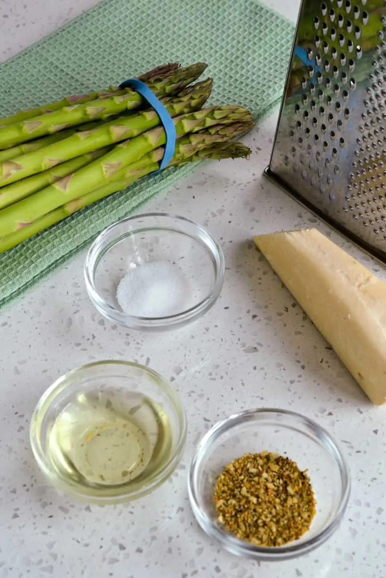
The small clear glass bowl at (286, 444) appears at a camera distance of 60 cm.
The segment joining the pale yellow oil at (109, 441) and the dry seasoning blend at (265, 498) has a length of 10 cm.
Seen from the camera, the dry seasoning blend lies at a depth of 58 cm.
